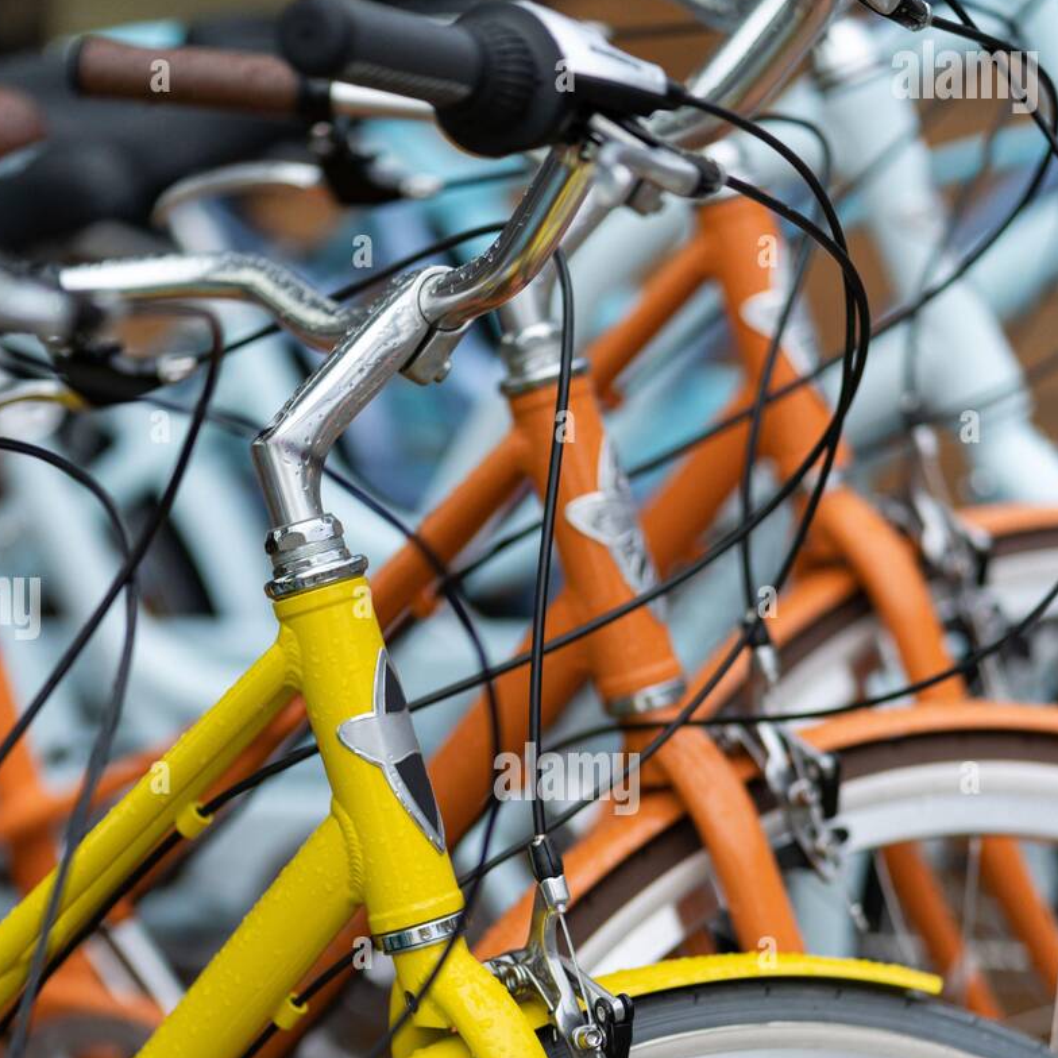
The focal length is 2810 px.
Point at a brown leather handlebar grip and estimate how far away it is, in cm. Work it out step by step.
Pixel: (188, 77)
Edge pixels: (69, 62), (302, 91)
Span in the image = sqrt((302 - 69)^2 + (91 - 62)^2) = 235 px
Real span ≈ 12.9 cm
Distance from the camera = focal length * real span / span in the image = 2810 * 12.9 / 235 = 154.3 cm
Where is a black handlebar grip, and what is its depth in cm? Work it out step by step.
Pixel: (443, 64)
Edge pixels: (281, 19), (585, 109)
Span in the image = sqrt((585 - 281)^2 + (109 - 19)^2) = 317 px
Real span ≈ 12.4 cm
Distance from the camera = focal length * real span / span in the image = 2810 * 12.4 / 317 = 109.9 cm
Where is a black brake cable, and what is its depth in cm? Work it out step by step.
Pixel: (545, 537)
Edge pixels: (535, 829), (563, 255)
Span in the image = sqrt((563 - 535)^2 + (829 - 255)^2) = 575 px
Real span ≈ 25.9 cm
Distance from the camera = focal length * real span / span in the image = 2810 * 25.9 / 575 = 126.6 cm
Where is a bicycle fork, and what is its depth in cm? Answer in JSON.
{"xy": [502, 1053], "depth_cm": 122.1}
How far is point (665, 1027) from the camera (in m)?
1.293
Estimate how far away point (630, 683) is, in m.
1.479
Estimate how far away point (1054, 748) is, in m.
1.524
